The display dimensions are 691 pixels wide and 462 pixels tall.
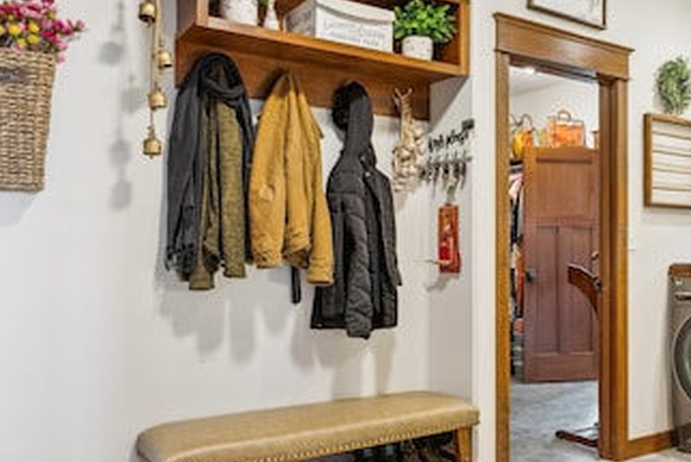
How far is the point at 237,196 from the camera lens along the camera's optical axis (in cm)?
266

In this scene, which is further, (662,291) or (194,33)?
(662,291)

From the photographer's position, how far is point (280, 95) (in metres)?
2.84

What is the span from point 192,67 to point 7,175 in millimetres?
765

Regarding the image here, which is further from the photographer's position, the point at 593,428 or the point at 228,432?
the point at 593,428

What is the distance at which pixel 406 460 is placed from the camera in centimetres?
291

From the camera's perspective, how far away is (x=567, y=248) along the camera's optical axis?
5.67 meters

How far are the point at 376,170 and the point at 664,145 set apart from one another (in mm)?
1761

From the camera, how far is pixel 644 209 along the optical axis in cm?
363

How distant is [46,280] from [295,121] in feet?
3.49

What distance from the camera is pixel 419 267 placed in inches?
128

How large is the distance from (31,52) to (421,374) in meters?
2.03

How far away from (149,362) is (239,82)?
1109mm

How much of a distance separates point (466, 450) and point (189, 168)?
5.20 ft

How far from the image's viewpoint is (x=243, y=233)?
8.73 feet

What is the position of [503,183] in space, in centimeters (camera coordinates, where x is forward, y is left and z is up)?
(314, -73, 21)

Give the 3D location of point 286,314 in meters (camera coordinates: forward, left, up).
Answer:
(2.97, 0.24, -0.36)

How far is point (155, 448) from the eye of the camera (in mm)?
2375

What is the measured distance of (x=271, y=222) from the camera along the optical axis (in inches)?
105

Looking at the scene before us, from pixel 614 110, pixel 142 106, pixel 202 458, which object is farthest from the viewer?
pixel 614 110

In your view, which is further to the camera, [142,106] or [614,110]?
[614,110]

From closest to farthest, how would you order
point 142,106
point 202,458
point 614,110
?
point 202,458, point 142,106, point 614,110

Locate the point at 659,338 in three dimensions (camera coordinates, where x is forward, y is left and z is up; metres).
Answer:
(3.66, -1.75, -0.60)
